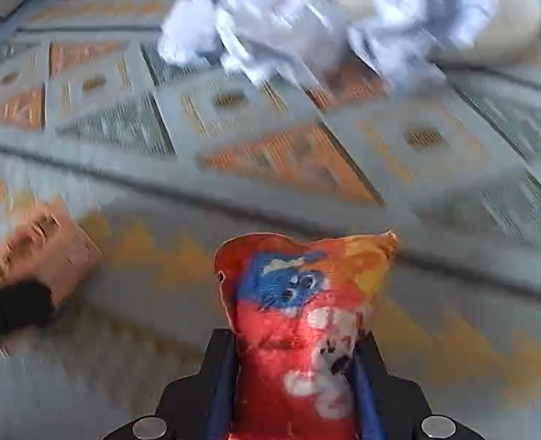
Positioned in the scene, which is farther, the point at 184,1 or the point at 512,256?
the point at 184,1

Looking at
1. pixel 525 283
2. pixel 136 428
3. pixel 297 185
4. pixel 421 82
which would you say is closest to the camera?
pixel 136 428

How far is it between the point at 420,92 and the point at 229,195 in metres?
0.109

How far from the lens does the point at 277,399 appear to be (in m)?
0.096

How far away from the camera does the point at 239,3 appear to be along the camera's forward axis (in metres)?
0.196

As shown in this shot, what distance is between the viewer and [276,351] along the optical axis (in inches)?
4.02

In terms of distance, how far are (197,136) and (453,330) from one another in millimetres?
144

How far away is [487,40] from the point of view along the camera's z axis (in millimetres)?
207

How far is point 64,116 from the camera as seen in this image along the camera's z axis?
0.795 ft

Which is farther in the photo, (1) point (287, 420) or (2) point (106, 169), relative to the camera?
(2) point (106, 169)

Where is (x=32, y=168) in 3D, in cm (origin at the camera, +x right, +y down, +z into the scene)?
(-13.0, -2.8, 21.9)

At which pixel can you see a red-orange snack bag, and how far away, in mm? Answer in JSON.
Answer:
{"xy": [304, 346], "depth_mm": 100}

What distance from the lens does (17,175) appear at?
0.218 meters

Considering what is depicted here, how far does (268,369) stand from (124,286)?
88mm

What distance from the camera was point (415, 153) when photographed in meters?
0.187

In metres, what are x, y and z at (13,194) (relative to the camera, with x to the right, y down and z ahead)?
(-0.138, -0.014, 0.210)

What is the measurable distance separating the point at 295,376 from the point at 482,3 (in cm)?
17.8

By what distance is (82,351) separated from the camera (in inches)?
6.03
